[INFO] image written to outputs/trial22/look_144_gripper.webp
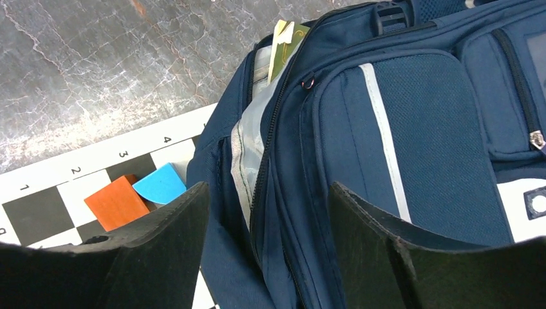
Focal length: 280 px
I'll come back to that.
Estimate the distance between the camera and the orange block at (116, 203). 20.4 centimeters
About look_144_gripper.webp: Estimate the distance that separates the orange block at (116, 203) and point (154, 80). 10.8 centimeters
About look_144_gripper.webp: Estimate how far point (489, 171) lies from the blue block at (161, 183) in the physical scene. 27.2 centimeters
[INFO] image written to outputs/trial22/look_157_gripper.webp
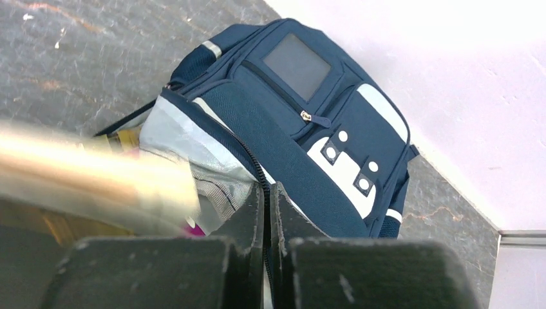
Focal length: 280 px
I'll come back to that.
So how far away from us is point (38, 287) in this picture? 28.0 centimeters
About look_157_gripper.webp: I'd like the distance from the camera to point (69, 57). 36.0 centimeters
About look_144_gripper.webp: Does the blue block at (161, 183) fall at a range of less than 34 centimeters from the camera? Yep
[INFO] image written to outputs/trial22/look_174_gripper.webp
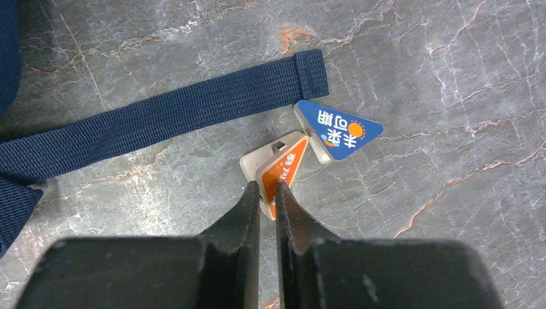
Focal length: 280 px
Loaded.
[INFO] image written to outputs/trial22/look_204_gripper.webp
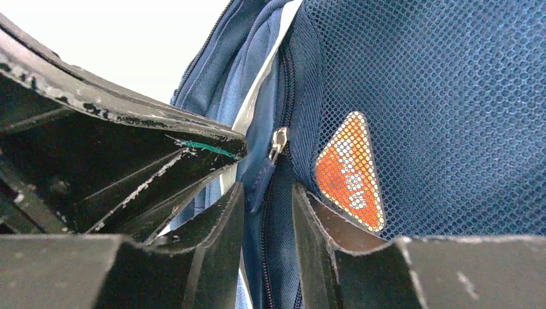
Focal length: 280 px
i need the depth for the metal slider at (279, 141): 14.5 centimeters
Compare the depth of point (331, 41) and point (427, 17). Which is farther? Point (331, 41)
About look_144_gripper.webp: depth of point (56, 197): 21.9 centimeters
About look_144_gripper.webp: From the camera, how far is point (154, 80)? 24.1 centimeters
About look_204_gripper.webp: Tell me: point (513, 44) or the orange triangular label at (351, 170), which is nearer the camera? Point (513, 44)
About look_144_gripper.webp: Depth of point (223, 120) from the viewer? 20.2 centimeters
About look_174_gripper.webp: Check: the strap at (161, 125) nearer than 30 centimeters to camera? Yep
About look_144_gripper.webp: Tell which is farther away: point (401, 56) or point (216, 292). Point (401, 56)
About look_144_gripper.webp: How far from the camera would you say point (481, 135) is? 23.8 centimeters
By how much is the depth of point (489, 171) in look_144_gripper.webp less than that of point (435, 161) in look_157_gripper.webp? 36.9 centimeters
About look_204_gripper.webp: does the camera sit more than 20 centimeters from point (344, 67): Nope
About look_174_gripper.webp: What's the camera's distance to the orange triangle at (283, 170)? 14.9 centimeters
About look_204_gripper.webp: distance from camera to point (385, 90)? 11.3 centimeters
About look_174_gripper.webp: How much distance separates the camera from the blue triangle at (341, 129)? 14.8 centimeters
